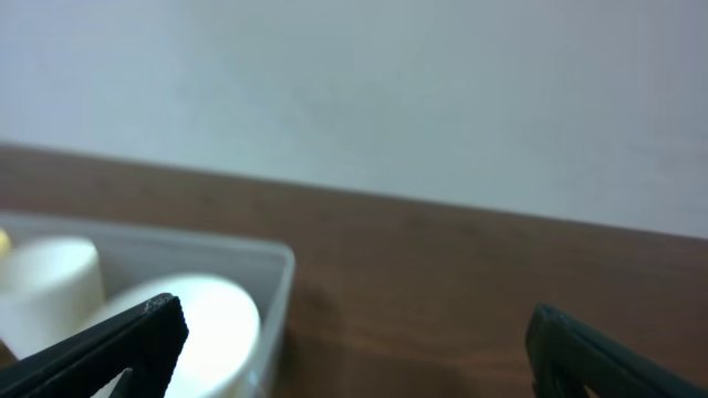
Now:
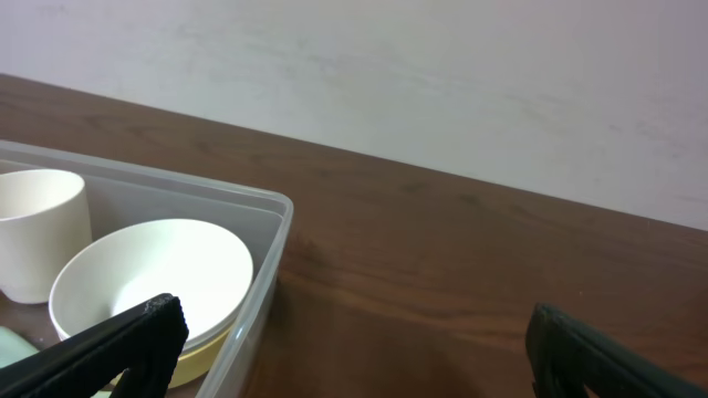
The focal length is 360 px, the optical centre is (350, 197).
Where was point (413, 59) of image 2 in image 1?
[401, 100]
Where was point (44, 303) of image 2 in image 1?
hidden
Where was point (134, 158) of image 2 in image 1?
[142, 217]
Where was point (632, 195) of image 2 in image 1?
[632, 210]
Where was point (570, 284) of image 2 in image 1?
[579, 307]
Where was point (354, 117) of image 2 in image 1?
[351, 159]
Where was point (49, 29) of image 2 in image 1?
[61, 103]
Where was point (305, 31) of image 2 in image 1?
[297, 84]
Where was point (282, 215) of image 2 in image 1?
[284, 265]
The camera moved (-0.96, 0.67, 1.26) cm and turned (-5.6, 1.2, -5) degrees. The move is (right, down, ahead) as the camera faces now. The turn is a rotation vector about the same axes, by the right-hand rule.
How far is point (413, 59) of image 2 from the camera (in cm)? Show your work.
In image 1: (401, 100)
Lens distortion: small
With the camera's turn undone = (401, 100) rotated by (5.6, -1.2, 5) degrees = (405, 66)
Parallax in x = 405 - 413 = -8 px, too small to triangulate
Depth ≈ 51.7 cm
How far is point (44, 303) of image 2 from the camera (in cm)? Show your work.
In image 1: hidden, so can't triangulate
Depth ≈ 27.9 cm
